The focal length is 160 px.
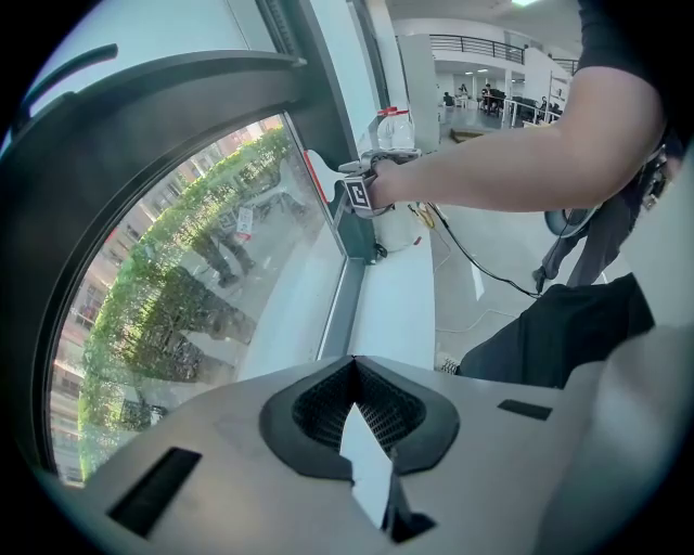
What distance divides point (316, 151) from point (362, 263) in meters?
0.463

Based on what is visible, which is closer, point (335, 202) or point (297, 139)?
point (297, 139)

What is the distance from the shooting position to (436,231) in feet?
4.020

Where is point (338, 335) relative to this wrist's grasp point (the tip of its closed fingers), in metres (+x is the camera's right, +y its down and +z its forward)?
(-0.046, 0.148, 0.433)

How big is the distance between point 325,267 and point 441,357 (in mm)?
728

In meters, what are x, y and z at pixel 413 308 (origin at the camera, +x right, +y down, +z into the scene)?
(0.235, 0.117, 0.579)

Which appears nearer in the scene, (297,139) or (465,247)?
(297,139)

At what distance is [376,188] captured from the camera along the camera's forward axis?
0.789ft

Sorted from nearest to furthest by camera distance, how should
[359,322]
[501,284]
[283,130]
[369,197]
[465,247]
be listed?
[369,197]
[283,130]
[359,322]
[501,284]
[465,247]

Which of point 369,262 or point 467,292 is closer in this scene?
point 369,262

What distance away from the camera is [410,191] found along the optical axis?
0.690 ft

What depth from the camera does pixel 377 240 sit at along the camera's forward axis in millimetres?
686

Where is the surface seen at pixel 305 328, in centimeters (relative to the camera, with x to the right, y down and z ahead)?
(-16.6, 19.4, 58.1)

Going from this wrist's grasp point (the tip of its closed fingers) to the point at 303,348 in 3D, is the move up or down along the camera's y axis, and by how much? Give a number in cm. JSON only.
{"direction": "down", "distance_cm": 20.1}

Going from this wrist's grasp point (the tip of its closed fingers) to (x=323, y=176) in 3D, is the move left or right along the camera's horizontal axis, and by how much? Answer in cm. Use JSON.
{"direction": "left", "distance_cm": 7.6}

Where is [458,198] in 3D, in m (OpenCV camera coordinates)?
(0.138, -0.100, 0.176)

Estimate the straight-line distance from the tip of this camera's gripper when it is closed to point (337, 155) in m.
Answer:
0.441

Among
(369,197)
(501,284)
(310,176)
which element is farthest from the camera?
(501,284)

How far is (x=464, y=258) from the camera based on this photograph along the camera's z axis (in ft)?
3.434

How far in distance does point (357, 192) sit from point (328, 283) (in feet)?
1.531

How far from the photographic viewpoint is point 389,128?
2.771 ft

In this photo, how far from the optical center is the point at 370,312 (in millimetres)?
607

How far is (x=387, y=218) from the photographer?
61.3 cm

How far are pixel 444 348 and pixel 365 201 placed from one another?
0.897 meters

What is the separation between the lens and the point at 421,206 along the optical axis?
84.3cm

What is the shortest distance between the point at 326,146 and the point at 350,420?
2.564 feet

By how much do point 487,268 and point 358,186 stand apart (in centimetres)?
120.5
